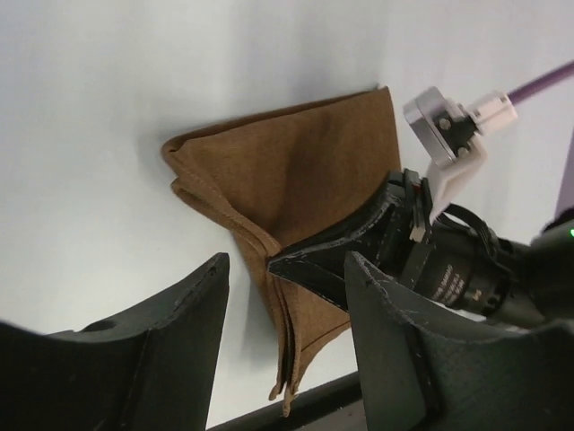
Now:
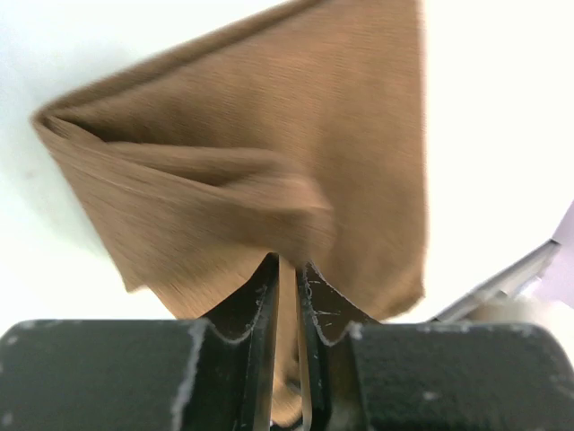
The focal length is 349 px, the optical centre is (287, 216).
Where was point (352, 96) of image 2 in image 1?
[362, 141]
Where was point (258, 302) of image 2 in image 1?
on the gripper
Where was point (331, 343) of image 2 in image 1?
on the gripper
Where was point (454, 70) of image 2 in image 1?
[416, 141]
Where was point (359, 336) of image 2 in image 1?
on the gripper
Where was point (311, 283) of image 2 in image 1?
on the gripper
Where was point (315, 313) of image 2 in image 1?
on the gripper
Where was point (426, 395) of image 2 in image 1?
on the gripper
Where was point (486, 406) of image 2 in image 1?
on the gripper
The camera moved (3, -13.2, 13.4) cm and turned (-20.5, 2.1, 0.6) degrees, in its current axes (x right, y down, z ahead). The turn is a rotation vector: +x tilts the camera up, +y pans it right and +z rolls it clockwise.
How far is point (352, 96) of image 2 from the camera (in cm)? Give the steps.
In image 1: (362, 141)
Lens distortion: small
Corrected for the turn = (362, 141) rotated by (20.5, -2.1, -0.6) degrees = (358, -7)
Parallax in y = -7 − 96 = -103 px
Pixels from centre = -7 − 216 = -223 px
Depth = (focal length × move down − pixels from centre × move ahead) ÷ parallax = (349 × (-13.2) − (-223) × 13.4) ÷ (-103) = (-4606.8 − (-2988.2)) ÷ (-103) = -1618.6 ÷ (-103) = 15.7 cm
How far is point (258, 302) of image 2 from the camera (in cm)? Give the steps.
In image 1: it moves with the camera, so can't triangulate
Estimated depth ≈ 9.1 cm
